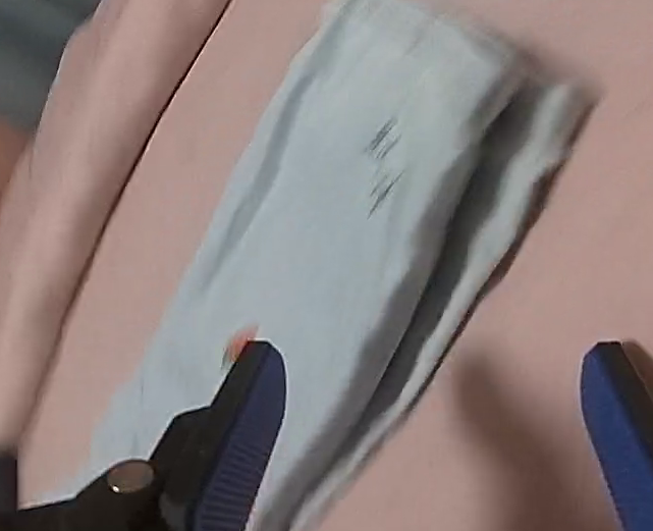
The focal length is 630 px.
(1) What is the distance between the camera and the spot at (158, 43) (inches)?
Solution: 21.6
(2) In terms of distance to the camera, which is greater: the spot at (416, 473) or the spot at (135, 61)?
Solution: spot at (135, 61)
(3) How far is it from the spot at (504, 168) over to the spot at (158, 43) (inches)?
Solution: 19.1
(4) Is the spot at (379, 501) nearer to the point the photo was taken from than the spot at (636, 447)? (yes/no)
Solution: No.
